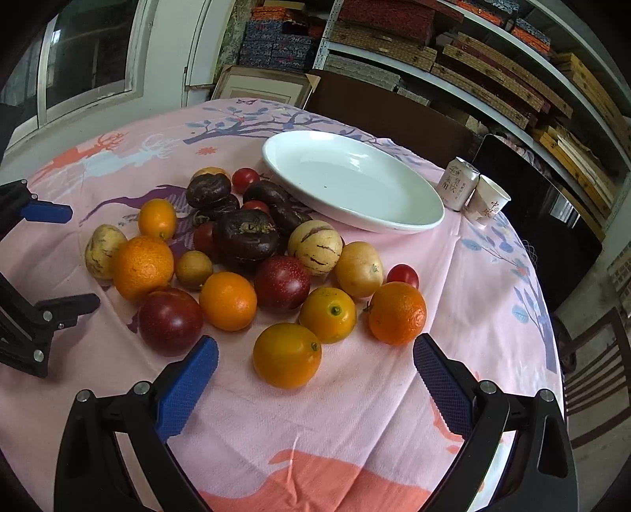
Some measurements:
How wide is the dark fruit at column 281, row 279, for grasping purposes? approx. 3.6cm
